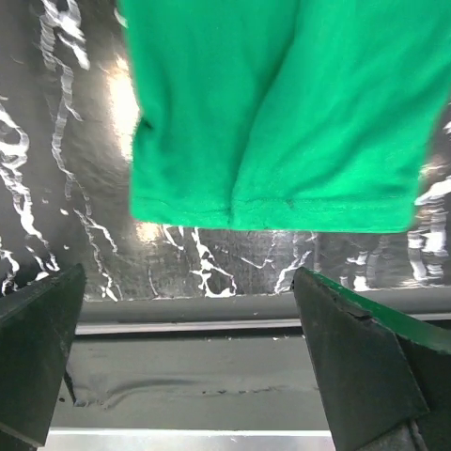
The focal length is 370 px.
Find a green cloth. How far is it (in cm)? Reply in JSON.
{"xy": [291, 112], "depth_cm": 20.5}
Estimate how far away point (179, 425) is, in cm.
35.9
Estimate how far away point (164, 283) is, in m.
0.29
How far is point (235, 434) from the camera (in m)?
0.36
